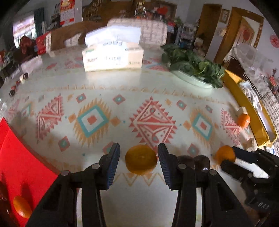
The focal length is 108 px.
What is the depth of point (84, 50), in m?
0.179
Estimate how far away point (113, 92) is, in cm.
18.6
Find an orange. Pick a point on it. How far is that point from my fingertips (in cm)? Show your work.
Where the fingertips would meet: at (138, 145), depth ~ 13.1 cm
Orange: at (141, 160), depth ~ 9.6 cm
Forward = object depth - fingertip depth = 9.6 - 13.1 = -3.5 cm
Right of the fingertips ~ 0.2 cm
Down from the fingertips ~ 0.5 cm
Distance = sqrt(forward**2 + right**2 + down**2) = sqrt((-3.5)**2 + 0.2**2 + 0.5**2) = 3.5 cm
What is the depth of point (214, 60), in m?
1.903
